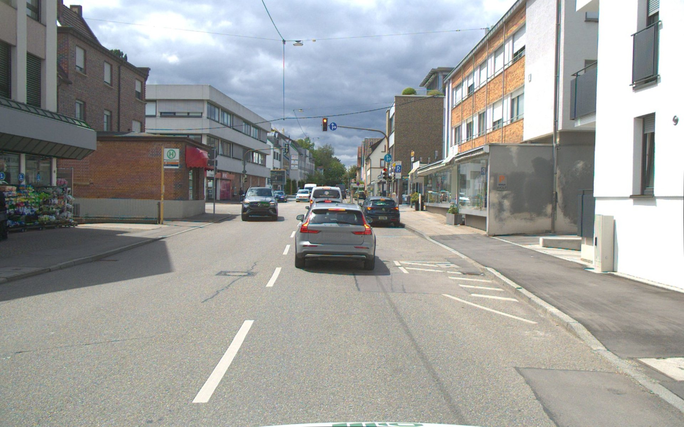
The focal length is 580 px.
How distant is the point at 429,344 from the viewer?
637 centimetres

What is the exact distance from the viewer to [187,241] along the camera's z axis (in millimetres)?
20217

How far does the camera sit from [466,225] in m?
26.9

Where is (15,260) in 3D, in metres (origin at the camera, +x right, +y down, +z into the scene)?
(-7.75, 1.12, 13.42)

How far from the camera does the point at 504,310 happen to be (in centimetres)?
860

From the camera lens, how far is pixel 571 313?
7970 millimetres

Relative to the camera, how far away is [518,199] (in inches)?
878

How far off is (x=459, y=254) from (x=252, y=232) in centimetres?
1009

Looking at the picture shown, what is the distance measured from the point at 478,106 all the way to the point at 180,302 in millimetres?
29642

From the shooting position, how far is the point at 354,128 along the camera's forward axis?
4309cm

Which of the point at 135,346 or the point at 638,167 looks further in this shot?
the point at 638,167

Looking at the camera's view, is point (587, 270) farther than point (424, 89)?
No

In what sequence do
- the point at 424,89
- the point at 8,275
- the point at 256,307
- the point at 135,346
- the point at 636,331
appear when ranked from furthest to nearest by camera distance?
the point at 424,89 → the point at 8,275 → the point at 256,307 → the point at 636,331 → the point at 135,346

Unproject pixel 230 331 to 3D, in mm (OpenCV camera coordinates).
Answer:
(-1389, 1377, 6810)

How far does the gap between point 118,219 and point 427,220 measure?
15940mm

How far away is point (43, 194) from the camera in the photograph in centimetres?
2027

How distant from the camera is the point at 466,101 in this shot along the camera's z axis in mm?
38386

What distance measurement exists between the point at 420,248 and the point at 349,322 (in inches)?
464

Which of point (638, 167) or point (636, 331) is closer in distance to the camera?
point (636, 331)

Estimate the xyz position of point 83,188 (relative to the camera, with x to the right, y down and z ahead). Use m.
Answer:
(-14.24, -1.09, 30.99)

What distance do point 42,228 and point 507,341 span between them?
60.5 ft

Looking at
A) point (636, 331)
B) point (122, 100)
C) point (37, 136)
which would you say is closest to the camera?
point (636, 331)

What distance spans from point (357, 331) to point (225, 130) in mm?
65761
